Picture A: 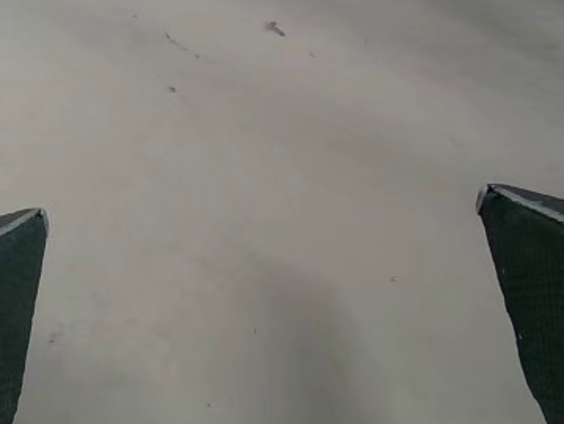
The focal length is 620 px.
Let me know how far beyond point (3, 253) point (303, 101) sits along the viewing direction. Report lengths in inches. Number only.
4.3
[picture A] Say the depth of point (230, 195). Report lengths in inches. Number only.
6.2
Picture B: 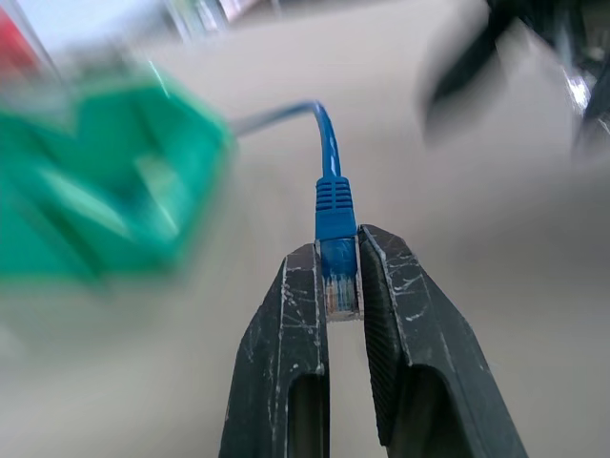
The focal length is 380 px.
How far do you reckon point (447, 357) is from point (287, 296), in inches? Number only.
1.1
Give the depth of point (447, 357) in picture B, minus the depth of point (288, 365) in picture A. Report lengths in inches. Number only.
-2.8
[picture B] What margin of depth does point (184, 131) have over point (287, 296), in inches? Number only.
6.4
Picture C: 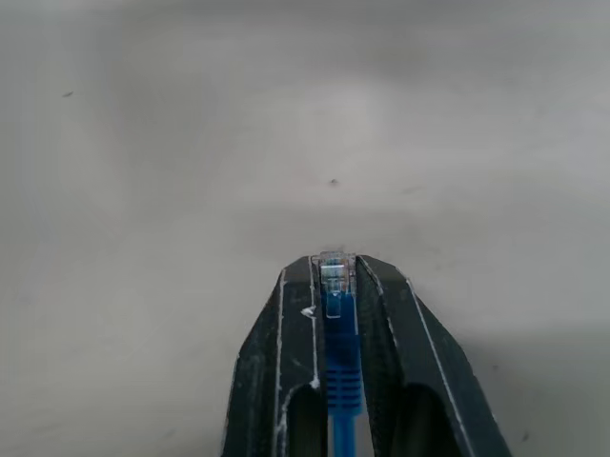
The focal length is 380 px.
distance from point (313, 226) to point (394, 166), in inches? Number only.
1.2
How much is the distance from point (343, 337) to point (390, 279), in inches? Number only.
0.8
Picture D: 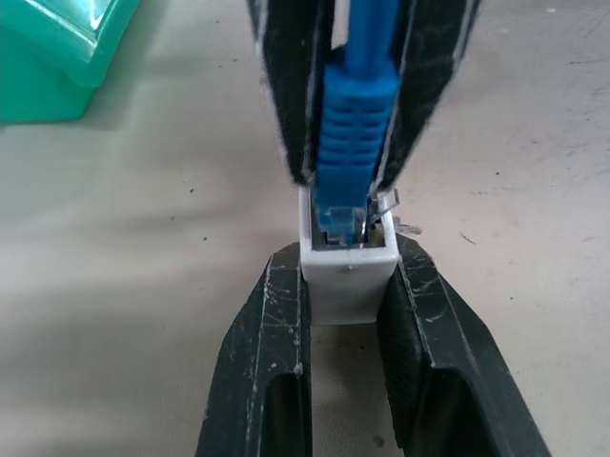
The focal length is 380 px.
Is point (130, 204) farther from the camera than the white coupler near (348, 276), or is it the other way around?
point (130, 204)
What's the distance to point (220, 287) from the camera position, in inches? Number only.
3.8
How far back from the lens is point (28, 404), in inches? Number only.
3.4
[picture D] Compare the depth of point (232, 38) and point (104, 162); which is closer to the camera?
point (104, 162)
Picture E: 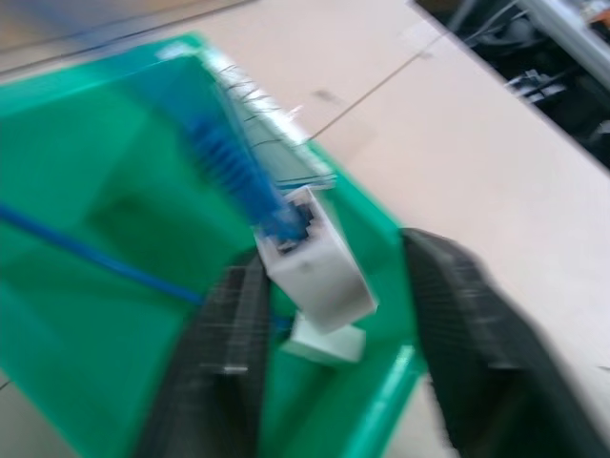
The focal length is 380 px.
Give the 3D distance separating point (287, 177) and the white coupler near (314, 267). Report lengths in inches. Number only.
3.6
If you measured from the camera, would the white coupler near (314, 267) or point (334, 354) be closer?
white coupler near (314, 267)
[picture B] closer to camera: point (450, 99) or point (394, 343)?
point (394, 343)
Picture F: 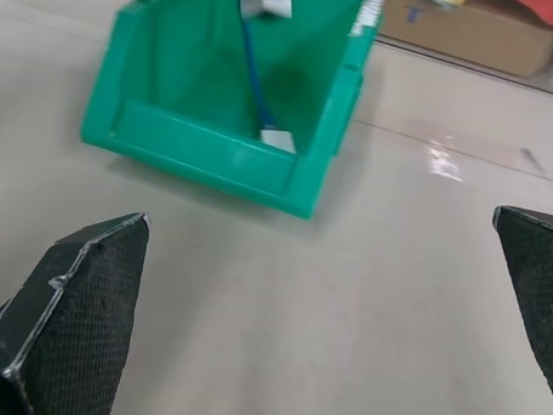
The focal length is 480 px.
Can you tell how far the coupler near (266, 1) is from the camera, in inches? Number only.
8.1
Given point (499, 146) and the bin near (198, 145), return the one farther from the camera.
point (499, 146)
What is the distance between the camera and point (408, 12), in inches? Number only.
15.8
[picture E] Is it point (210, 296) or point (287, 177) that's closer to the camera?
point (210, 296)
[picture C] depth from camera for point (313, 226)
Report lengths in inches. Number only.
4.2
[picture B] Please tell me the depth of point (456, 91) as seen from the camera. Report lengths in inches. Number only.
6.9
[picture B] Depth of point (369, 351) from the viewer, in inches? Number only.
3.0
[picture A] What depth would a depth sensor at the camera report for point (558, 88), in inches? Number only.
8.9
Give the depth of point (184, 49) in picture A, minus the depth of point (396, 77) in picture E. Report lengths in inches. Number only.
-7.9
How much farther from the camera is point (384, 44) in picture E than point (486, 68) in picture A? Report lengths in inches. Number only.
7.8
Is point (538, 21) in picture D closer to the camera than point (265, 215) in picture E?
no
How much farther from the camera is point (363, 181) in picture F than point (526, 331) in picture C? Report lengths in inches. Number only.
7.2
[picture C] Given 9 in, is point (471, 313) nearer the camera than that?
yes
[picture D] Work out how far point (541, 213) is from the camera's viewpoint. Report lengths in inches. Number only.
4.0
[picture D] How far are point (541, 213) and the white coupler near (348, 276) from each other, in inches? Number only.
2.5
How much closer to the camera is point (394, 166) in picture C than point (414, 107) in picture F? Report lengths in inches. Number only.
9.8
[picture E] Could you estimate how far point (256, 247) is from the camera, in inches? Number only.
3.8
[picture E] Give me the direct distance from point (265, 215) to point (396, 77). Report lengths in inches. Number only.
14.0
